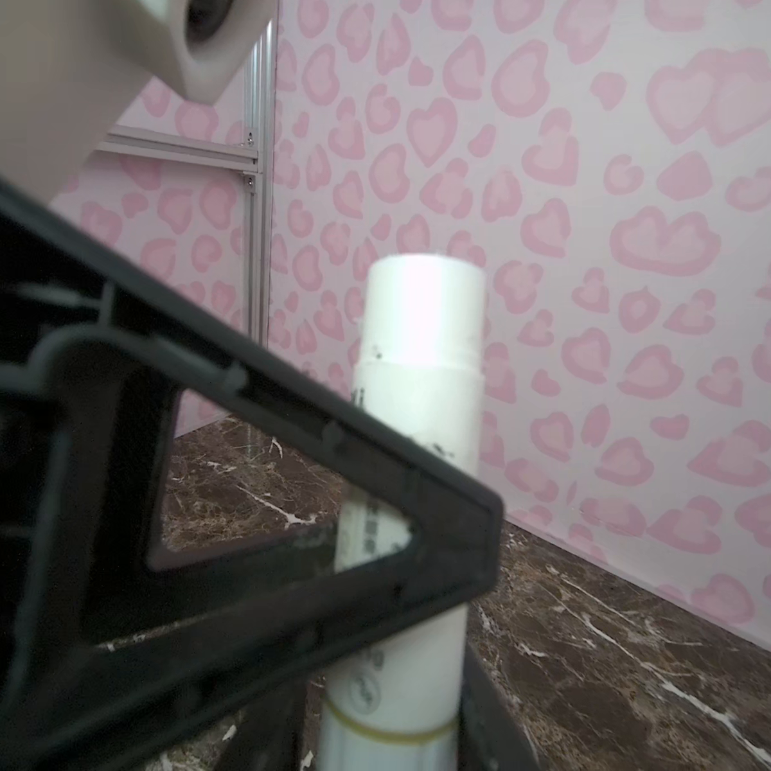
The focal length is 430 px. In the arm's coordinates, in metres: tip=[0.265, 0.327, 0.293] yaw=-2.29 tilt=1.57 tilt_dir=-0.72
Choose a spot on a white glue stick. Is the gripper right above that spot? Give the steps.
White glue stick: at (396, 689)
Going straight down, the gripper lands at: (368, 633)
Gap right in the picture ≈ 0.003 m
Gap up in the picture ≈ -0.020 m
Picture right, in the arm's axes = (cos(yaw), sin(yaw)) = (cos(-2.29), sin(-2.29)) = (-0.659, -0.752)
Picture up, in the arm's axes = (-sin(yaw), cos(yaw)) = (0.752, -0.659)
Move = gap right × picture right + gap up × picture up = 0.003 × (-0.659, -0.752) + (-0.020) × (0.752, -0.659) = (-0.017, 0.011) m
Goal = tip + move = (0.265, 0.327) + (-0.017, 0.011) = (0.248, 0.338) m
Distance to move = √((-0.017)² + 0.011²) = 0.02025 m
Lined up (within 0.02 m)? 0.02025 ≥ 0.02, so no
